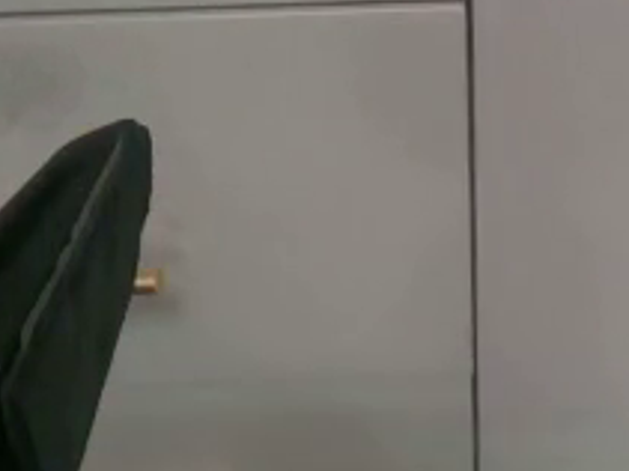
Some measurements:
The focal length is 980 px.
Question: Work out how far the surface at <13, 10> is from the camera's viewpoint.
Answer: Approximately 35.5 centimeters.

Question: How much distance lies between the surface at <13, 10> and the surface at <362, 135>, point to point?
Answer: About 13.2 centimeters.

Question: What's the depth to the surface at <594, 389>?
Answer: 50.8 centimeters.

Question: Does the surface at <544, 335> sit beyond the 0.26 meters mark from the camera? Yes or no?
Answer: Yes

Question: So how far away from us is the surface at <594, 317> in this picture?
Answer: Somewhere near 45.9 centimeters.

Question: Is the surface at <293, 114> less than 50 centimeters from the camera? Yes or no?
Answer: Yes

